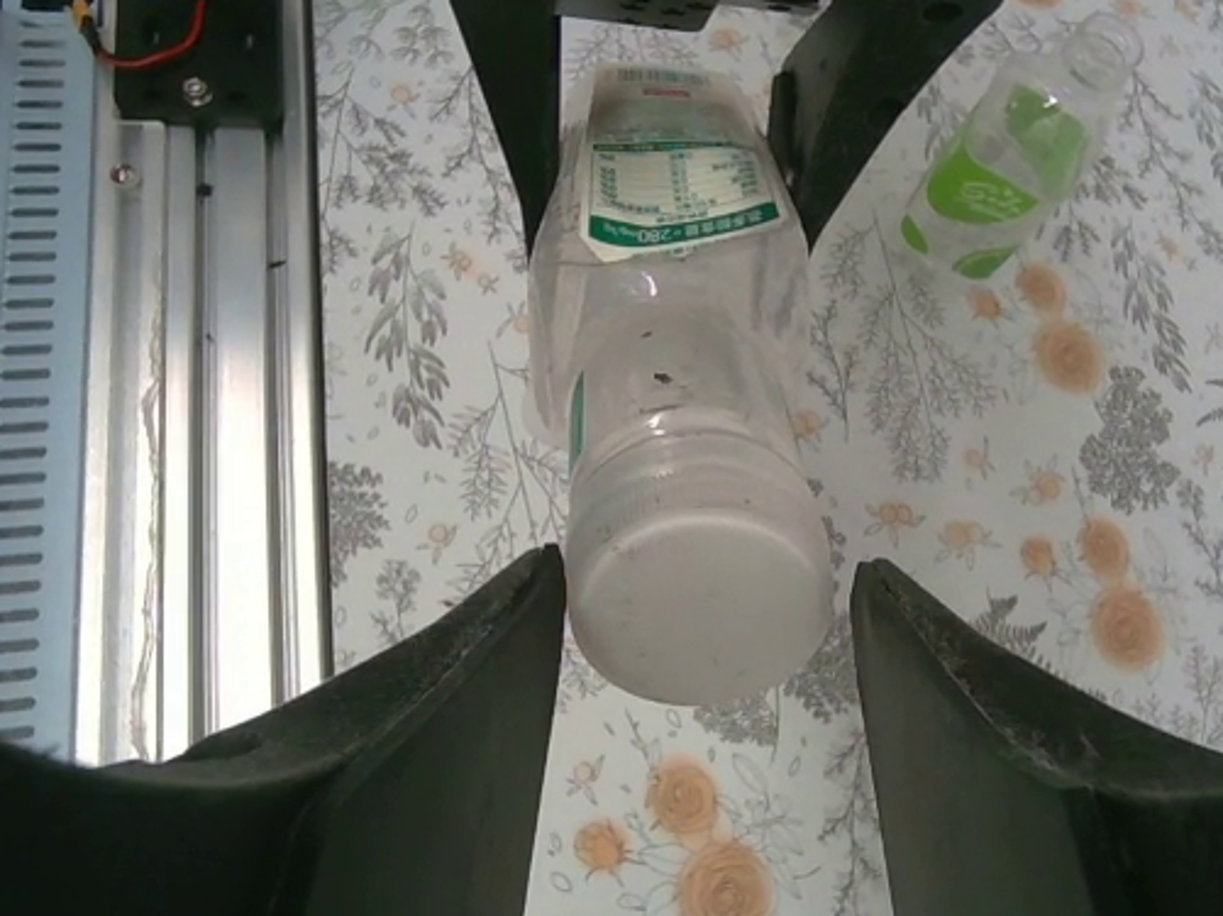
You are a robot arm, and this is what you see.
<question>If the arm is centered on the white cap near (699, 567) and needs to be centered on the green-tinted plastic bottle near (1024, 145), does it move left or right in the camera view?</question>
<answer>Right.</answer>
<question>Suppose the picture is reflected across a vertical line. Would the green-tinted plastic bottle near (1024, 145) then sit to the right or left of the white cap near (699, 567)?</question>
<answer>Left.</answer>
